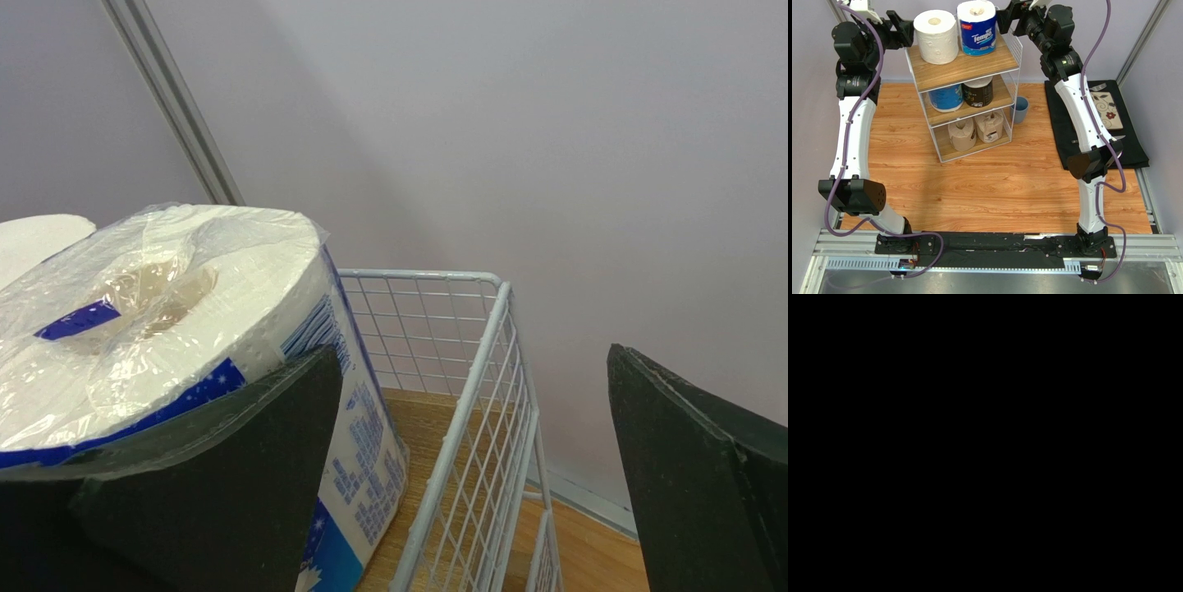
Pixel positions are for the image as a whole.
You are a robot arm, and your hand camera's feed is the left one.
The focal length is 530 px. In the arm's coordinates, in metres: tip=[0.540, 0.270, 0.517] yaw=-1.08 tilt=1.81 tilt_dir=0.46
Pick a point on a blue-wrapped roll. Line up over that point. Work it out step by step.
Blue-wrapped roll: pixel (141, 320)
Where the gripper would land: (479, 386)
Offset right in the image ≈ -0.080 m
Offset up in the image ≈ -0.007 m (measured in the arm's xy plane; from this camera angle, the point appears above the landing spot)
Image right, in the arm's axes = (cos(yaw), sin(yaw)) = (cos(-1.08), sin(-1.08)) = (0.471, -0.882)
Image up, in the arm's axes = (-sin(yaw), cos(yaw)) = (0.882, 0.471)
Move = offset right × image right + offset up × image up = -0.080 × (0.471, -0.882) + (-0.007) × (0.882, 0.471) = (-0.044, 0.067) m
Goal = tip + move = (0.540, 0.270) + (-0.044, 0.067) = (0.496, 0.337) m
Distance to move = √((-0.044)² + 0.067²) = 0.080 m
Lined up before the move (within 0.02 m)? 0.080 ≥ 0.02, so no
